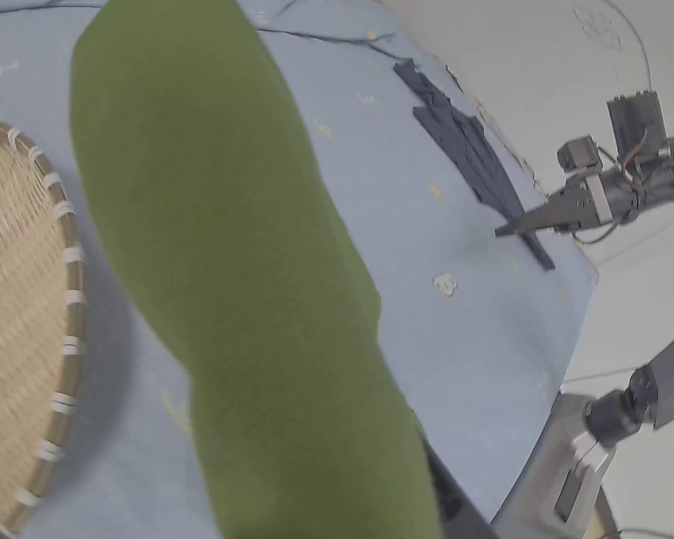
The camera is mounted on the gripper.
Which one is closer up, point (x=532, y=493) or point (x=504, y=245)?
Point (x=532, y=493).
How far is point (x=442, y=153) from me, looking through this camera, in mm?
Approximately 625 millimeters.
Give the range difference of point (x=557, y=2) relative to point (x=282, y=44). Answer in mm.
Approximately 143 millimeters.
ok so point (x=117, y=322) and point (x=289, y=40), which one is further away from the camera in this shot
Point (x=289, y=40).
